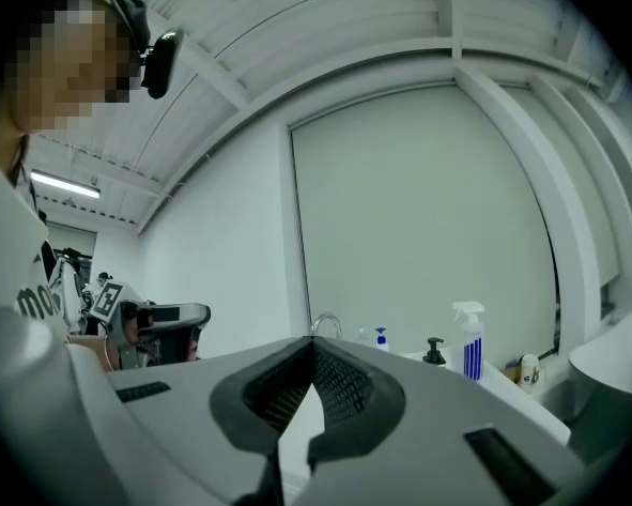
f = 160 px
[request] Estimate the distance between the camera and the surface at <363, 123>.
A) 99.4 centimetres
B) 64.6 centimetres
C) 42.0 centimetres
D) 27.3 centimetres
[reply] A)
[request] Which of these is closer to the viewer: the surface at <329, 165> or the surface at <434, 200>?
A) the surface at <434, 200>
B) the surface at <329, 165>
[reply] A)
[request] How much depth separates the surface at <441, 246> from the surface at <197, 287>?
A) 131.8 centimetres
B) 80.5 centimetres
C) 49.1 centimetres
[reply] C)
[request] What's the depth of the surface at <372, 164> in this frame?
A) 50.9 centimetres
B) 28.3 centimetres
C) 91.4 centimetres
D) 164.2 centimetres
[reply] C)
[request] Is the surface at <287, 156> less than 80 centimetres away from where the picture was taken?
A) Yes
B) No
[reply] B)
